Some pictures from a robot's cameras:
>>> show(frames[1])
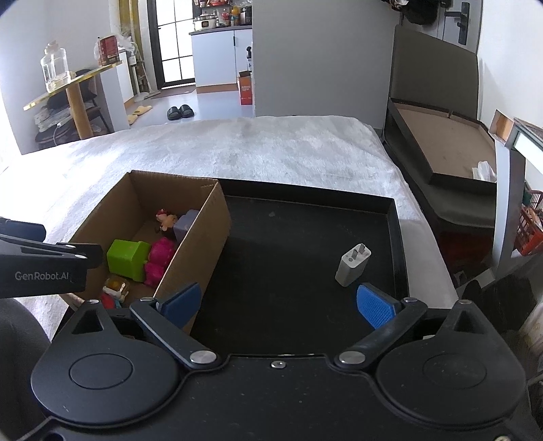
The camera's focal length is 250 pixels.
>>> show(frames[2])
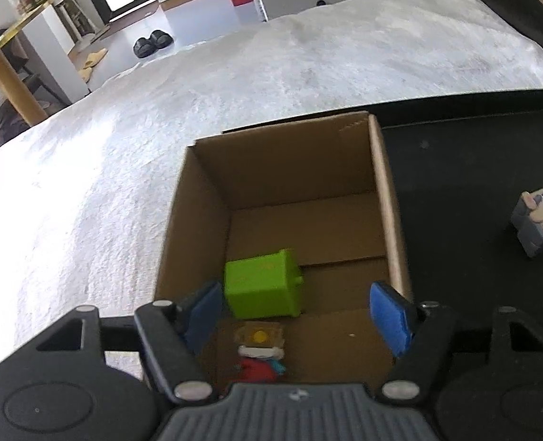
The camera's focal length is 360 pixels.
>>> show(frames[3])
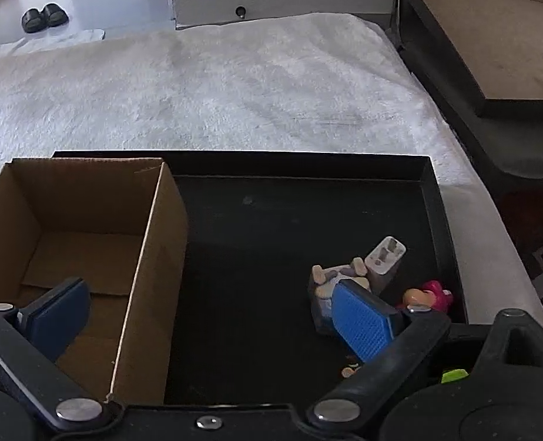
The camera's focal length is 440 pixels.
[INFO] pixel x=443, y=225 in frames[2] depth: 0.276 m
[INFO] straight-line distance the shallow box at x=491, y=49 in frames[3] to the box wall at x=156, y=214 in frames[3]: 0.618 m
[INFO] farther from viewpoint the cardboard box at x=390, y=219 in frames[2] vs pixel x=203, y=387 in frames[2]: The cardboard box at x=390, y=219 in frames[2]
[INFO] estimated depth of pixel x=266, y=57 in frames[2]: 0.531 m
